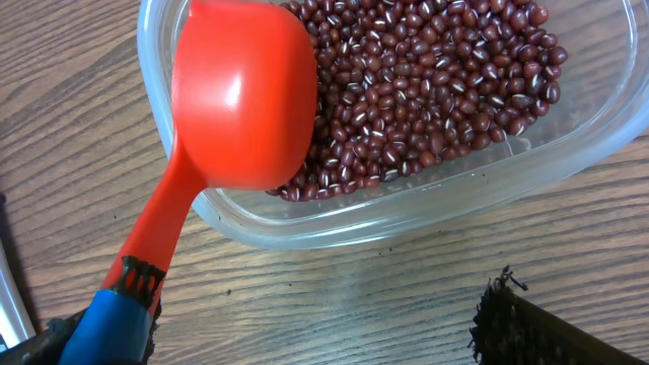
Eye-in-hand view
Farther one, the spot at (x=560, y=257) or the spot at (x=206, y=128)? Looks like the spot at (x=560, y=257).
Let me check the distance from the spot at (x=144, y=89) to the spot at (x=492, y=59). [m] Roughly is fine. Just about 0.19 m.
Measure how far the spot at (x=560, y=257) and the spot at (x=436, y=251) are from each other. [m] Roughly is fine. 0.06 m or so.
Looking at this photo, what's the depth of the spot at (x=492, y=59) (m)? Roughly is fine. That's 0.14 m.
